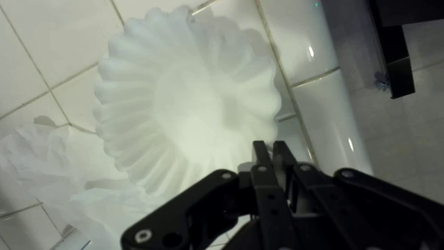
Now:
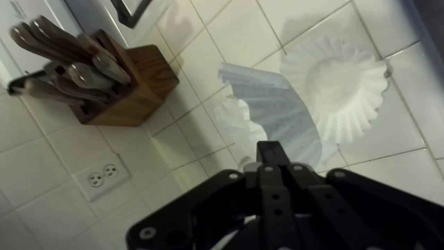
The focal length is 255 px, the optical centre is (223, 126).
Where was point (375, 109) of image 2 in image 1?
hidden
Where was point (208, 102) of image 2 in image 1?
[1, 125]
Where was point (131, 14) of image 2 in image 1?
out of view
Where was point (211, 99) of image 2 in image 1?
[5, 121]
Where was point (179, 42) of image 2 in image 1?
out of view
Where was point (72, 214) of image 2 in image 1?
out of view
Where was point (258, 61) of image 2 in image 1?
[90, 63]
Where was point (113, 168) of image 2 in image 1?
out of view
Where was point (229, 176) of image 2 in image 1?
on the gripper
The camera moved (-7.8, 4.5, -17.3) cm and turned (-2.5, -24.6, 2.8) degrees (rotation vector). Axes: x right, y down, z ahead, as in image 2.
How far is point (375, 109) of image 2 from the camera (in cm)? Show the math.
Match in image 1: hidden, so can't triangulate
Estimated depth ≈ 34.9 cm
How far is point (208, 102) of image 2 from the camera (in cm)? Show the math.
Match in image 1: (1, 125)
Lens distortion: small
With the camera's turn undone = (1, 125) rotated by (2.5, 24.6, -2.8) degrees = (148, 121)
Shift in x = 148 − 208 = -60 px
Pixels from centre = 148 − 223 = -75 px
Depth = (focal length × move right − pixels from centre × move ahead) ÷ shift = (255 × (-7.8) − (-75) × (-17.3)) ÷ (-60) = (-1989 − 1297.5) ÷ (-60) = -3286.5 ÷ (-60) = 54.8 cm
